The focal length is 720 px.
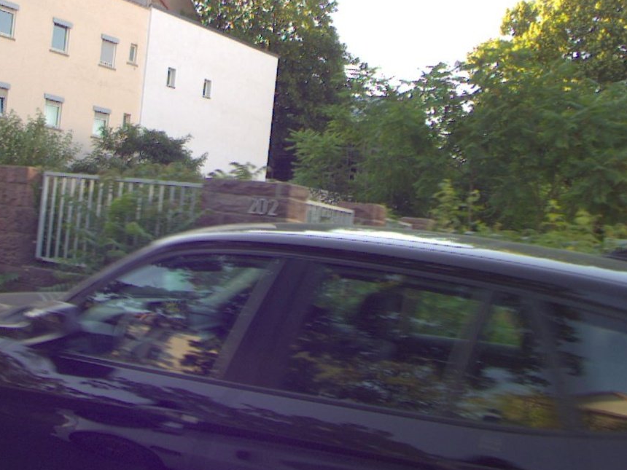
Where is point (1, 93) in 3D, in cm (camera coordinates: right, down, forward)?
(-1464, -646, 3201)

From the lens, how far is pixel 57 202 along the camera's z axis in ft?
31.5

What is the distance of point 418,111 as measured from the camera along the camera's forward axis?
17.1 m

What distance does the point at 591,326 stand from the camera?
6.93 ft

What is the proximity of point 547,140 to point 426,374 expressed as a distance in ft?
38.1

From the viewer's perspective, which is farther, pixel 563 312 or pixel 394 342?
pixel 394 342

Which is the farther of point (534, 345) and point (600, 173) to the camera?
point (600, 173)

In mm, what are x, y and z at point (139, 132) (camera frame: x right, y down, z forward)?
(-9594, -5421, 38744)

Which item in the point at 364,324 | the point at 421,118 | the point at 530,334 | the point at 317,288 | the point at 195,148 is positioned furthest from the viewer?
the point at 195,148

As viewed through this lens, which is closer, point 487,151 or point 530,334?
point 530,334

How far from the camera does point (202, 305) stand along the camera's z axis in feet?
12.0

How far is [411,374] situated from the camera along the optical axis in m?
3.53

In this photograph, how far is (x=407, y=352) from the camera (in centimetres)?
345

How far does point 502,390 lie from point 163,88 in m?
38.6

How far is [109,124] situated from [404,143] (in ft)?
82.0

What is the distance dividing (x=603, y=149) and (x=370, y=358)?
1351 cm

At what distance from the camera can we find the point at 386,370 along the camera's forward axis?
3448mm

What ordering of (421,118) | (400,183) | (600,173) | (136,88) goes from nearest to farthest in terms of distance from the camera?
(600,173)
(421,118)
(400,183)
(136,88)

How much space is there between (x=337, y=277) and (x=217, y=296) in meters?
1.70

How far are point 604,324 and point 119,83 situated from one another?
125 feet

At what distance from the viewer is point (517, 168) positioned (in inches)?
568

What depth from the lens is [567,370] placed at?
2.00 meters

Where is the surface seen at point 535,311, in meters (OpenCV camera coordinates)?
(0.58, 0.20, 2.07)
